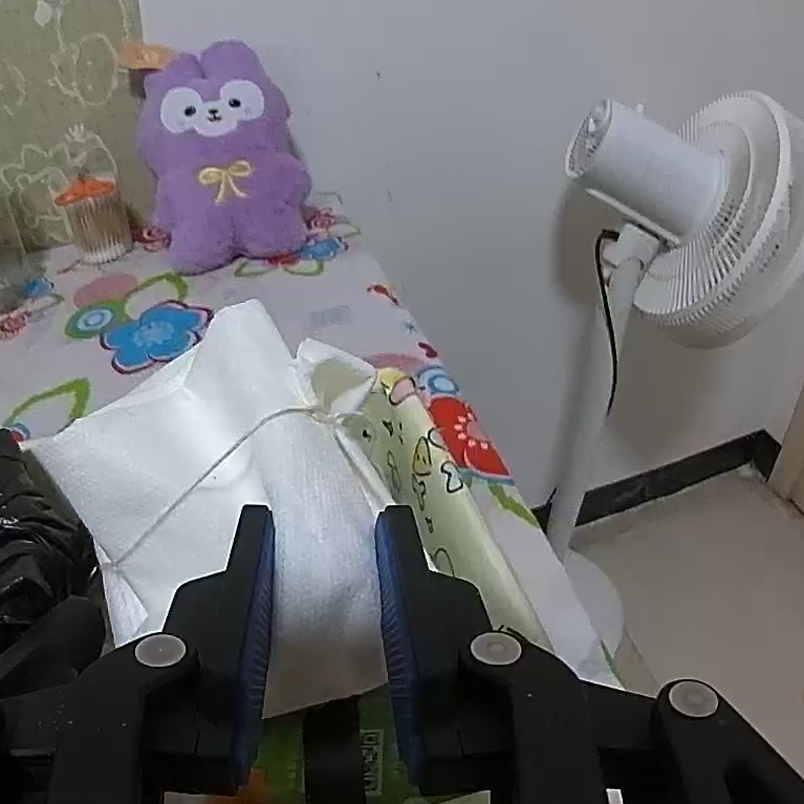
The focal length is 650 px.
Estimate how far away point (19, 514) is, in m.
0.154
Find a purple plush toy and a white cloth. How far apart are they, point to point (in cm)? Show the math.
Purple plush toy: pixel (233, 187), depth: about 51.3 cm
White cloth: pixel (244, 399), depth: about 13.5 cm
Gap in the image plane: about 16.4 cm
Depth gap = 51.3 - 13.5 = 37.8 cm
Distance = sqrt(gap in the image plane^2 + depth gap^2) = sqrt(16.4^2 + 37.8^2) = 41.2 cm
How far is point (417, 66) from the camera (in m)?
0.623
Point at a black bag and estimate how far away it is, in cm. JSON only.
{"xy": [5, 542], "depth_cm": 14.3}
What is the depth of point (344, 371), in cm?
14.3
